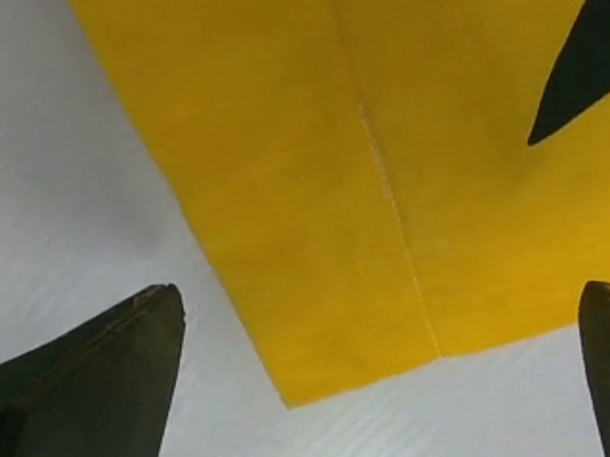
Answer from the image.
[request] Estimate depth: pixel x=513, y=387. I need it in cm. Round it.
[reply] 20 centimetres
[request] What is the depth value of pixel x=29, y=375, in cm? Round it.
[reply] 10 centimetres
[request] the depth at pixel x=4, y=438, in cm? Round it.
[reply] 8 centimetres
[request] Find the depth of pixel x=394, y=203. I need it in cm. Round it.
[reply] 16 centimetres
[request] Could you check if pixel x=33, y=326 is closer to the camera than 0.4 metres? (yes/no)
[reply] Yes
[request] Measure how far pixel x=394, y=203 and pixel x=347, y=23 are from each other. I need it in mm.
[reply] 43 millimetres
